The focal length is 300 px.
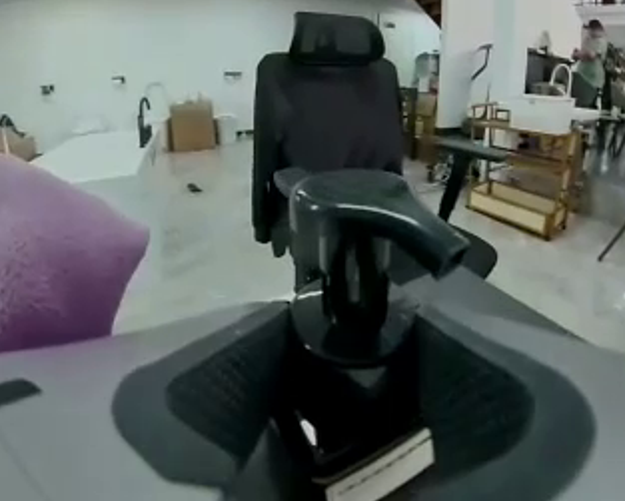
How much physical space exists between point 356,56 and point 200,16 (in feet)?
14.63

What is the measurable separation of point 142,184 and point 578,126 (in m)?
2.44

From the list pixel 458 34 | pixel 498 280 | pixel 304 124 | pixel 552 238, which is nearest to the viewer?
pixel 304 124

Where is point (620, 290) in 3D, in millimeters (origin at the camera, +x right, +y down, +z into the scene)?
(1499, 319, 1112)

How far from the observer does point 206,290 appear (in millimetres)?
1492

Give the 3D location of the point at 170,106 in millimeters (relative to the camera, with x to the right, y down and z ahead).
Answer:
(-2151, -1980, 3919)

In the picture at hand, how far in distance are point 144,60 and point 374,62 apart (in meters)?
4.55

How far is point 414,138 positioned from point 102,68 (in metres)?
4.70

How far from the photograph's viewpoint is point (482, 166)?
229.5 centimetres

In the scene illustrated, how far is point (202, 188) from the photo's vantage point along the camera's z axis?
2.77m

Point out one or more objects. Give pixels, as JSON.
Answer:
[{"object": "black soap dispenser", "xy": [350, 244]}]

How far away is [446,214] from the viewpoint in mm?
1000

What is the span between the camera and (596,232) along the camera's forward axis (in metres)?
1.54

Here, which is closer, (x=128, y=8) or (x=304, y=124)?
(x=304, y=124)

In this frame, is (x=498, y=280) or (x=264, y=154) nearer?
(x=264, y=154)

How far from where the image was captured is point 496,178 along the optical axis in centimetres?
208.0

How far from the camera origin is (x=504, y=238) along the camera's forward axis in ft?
5.50

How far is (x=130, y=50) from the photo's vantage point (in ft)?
11.83
